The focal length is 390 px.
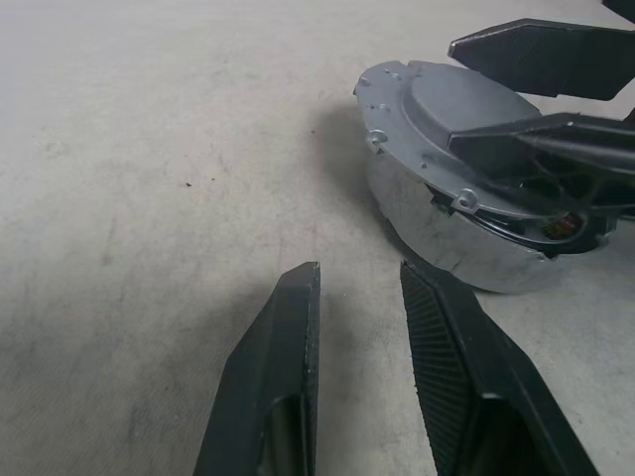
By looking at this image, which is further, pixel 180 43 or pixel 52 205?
pixel 180 43

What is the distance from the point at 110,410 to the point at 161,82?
148 millimetres

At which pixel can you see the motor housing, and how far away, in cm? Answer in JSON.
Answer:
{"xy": [446, 233], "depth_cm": 12.6}

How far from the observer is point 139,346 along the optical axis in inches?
4.18

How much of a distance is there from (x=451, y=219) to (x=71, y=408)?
0.376 ft

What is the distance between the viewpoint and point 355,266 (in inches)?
5.41

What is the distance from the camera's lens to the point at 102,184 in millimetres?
139

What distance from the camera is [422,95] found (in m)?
0.136

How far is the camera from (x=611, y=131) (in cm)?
10.1

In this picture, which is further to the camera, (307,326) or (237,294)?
(237,294)

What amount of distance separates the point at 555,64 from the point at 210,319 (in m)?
0.159

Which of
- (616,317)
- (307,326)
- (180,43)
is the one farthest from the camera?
(180,43)

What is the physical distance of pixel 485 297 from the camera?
141 millimetres

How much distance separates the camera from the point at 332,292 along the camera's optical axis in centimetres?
12.8

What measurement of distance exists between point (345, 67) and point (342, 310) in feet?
0.530

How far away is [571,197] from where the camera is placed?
0.351ft

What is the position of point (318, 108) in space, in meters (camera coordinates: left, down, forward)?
(-0.001, -0.066, 0.196)

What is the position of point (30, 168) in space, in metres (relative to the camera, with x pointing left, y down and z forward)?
(0.102, -0.026, 0.138)
